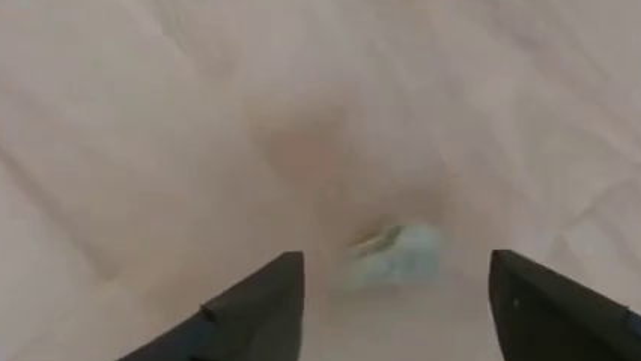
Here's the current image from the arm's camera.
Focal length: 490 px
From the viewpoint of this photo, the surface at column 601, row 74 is 12.7 centimeters away.
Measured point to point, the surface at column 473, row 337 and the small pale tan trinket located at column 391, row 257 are 3.3 centimeters apart.
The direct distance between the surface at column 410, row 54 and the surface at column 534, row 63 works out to 3.4 centimeters.
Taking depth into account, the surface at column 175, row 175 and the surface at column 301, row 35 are 4.7 centimeters apart.
